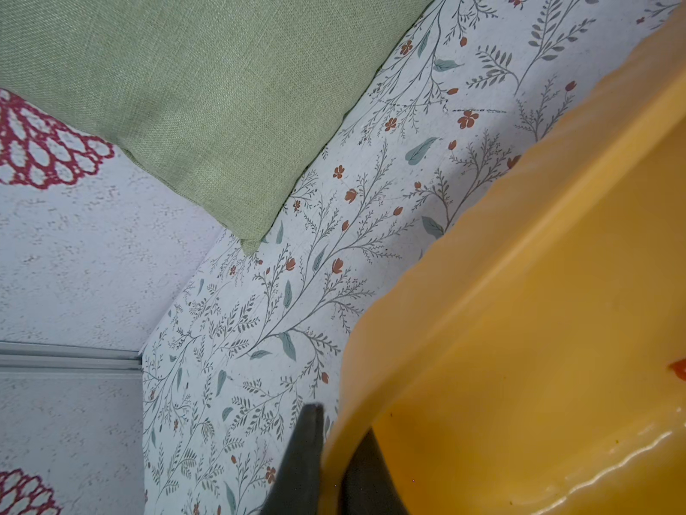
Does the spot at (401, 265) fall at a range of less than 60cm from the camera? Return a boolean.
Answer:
true
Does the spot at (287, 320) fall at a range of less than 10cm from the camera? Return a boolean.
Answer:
false
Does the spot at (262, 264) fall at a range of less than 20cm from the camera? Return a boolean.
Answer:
false
